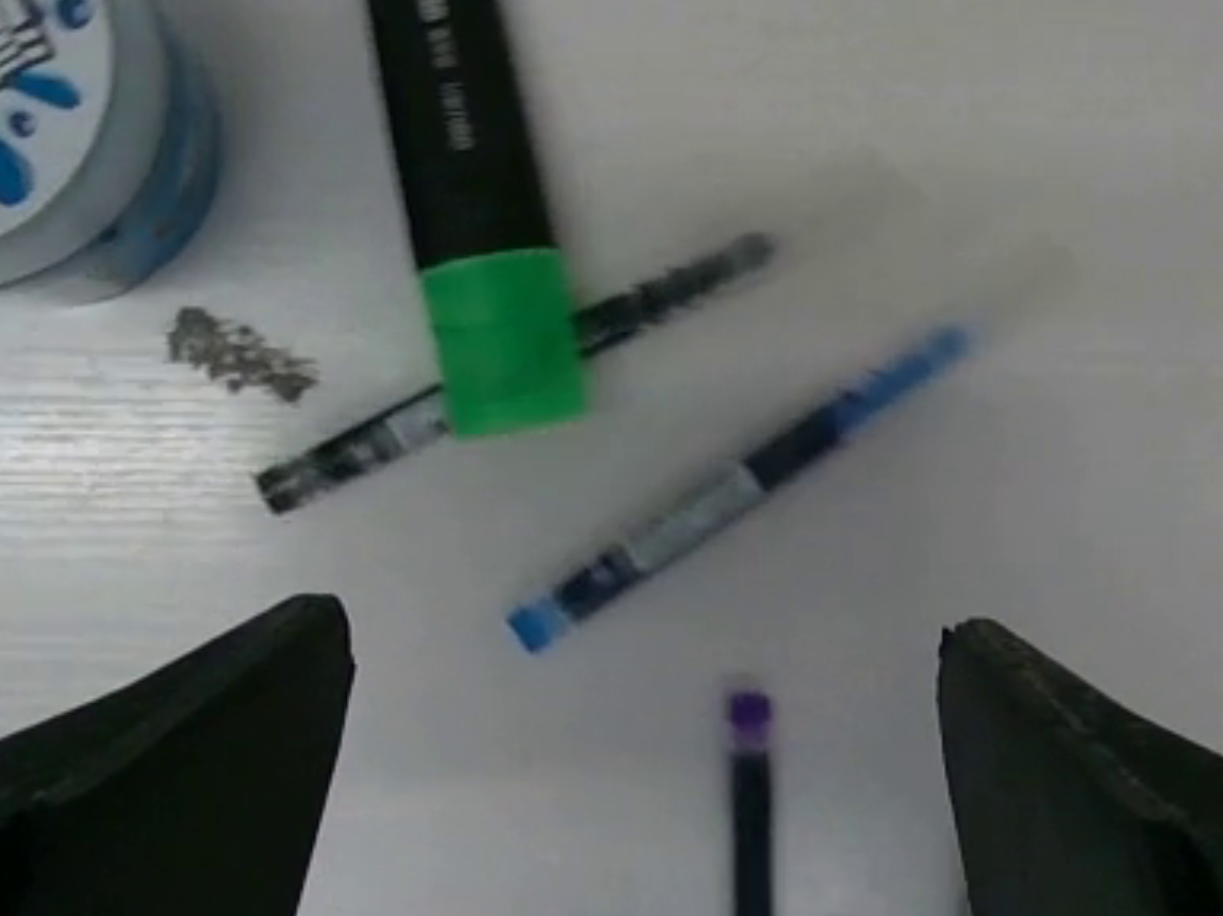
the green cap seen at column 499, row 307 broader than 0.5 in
yep
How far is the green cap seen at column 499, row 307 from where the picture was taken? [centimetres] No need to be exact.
23 cm
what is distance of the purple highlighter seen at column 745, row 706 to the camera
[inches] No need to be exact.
11 in
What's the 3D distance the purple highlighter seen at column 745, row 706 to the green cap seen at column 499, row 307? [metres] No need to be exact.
0.10 m
